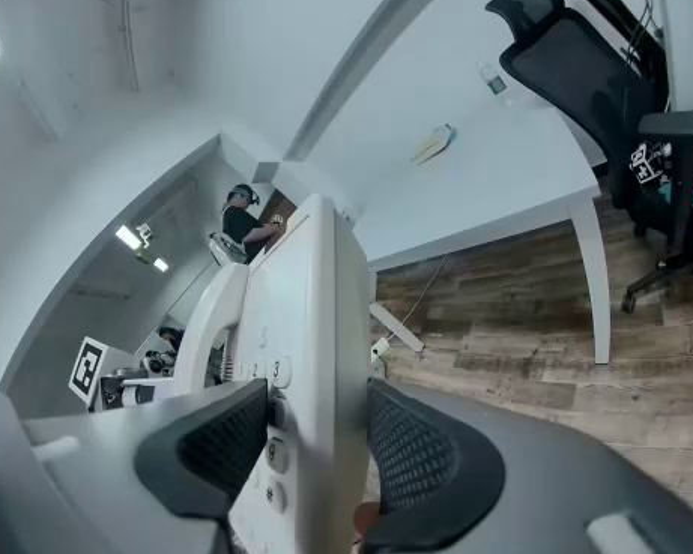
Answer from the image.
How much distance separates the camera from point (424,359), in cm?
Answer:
It's roughly 125.2cm from the lens.
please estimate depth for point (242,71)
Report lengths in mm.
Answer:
Around 1342mm.
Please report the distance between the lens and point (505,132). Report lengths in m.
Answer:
That's 0.602m.
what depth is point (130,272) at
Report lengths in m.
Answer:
4.271m.
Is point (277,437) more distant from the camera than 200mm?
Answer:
no
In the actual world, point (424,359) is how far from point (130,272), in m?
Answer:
That's roughly 6.640m.
